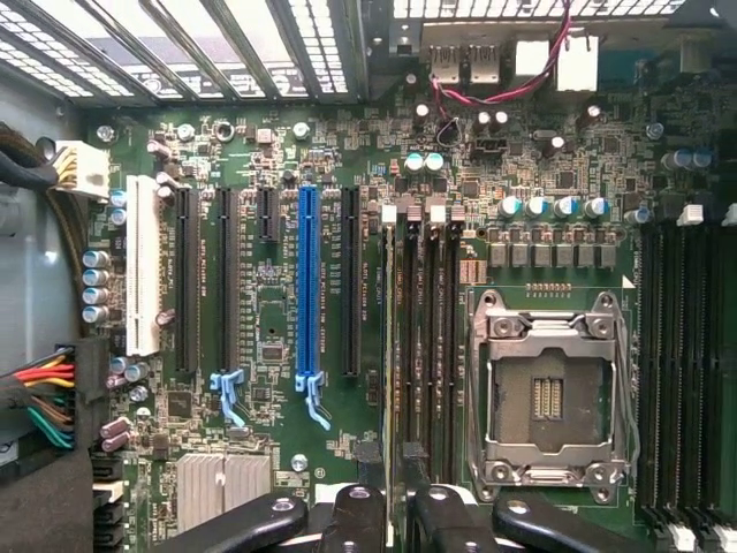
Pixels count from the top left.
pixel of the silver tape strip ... Not in this picture
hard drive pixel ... Not in this picture
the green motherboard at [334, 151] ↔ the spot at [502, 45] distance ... 9.0 centimetres
